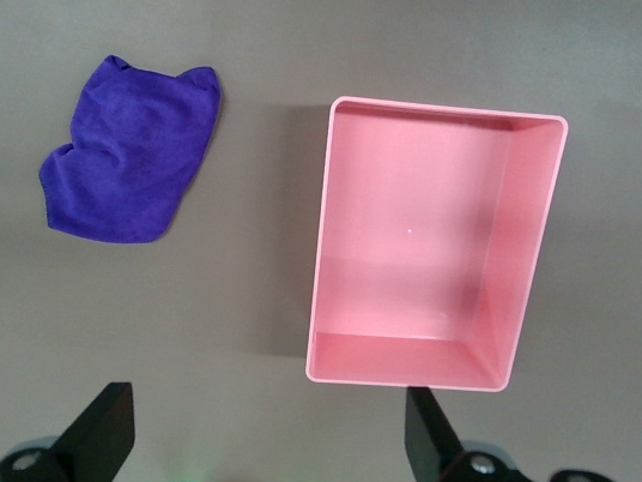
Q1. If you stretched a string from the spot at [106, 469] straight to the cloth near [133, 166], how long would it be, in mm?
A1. Approx. 465 mm.

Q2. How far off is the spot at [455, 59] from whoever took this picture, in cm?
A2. Approx. 54.0 cm.

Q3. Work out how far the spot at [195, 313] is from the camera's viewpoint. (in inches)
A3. Approx. 24.6 in.

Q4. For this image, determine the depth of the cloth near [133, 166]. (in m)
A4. Approx. 0.538 m.

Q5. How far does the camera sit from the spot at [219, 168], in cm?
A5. Approx. 56.6 cm.

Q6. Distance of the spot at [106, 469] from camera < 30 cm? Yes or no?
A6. Yes.

